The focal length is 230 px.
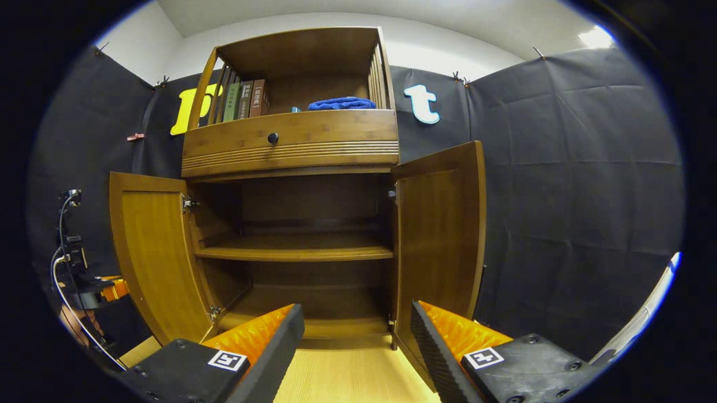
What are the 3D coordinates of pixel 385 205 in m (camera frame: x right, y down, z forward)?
(0.082, 0.014, 0.671)

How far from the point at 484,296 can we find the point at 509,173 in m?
0.81

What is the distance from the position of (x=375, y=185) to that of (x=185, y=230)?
72.0 cm

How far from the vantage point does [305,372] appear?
44.7 centimetres

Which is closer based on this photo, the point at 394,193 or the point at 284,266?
the point at 394,193

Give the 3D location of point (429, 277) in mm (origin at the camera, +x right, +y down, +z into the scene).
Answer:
(128, 156, 366)

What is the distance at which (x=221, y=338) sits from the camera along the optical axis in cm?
7.9

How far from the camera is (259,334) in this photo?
0.09 metres

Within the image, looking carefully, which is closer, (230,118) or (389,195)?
(389,195)

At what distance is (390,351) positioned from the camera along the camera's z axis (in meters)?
0.57

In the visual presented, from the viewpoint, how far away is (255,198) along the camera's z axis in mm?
864

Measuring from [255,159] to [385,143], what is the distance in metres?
0.31

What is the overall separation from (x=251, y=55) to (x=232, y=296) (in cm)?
105.1

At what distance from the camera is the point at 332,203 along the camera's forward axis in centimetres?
90.3

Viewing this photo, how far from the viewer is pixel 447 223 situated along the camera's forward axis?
30.7cm

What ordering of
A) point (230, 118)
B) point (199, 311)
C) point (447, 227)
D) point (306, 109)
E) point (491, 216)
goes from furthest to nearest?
point (491, 216) → point (306, 109) → point (230, 118) → point (199, 311) → point (447, 227)

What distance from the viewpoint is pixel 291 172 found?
489 mm

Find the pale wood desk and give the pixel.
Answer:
(353, 395)
